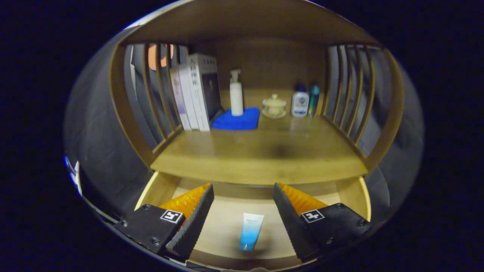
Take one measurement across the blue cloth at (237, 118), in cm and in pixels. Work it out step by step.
Physical size ≈ 13.6 cm
Opposite edges: (215, 120), (258, 118)
Apparent size = √((258 - 215)² + (120 - 118)²) = 43 px
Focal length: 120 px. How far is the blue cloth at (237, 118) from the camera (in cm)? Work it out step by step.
Distance = focal length · physical size / apparent size = 120 · 13.6 / 43 = 38.0 cm
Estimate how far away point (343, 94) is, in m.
0.266
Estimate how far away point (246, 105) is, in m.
0.479
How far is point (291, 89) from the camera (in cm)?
41.3
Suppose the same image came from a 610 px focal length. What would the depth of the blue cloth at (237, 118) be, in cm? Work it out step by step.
Distance = focal length · physical size / apparent size = 610 · 13.6 / 43 = 192.9 cm
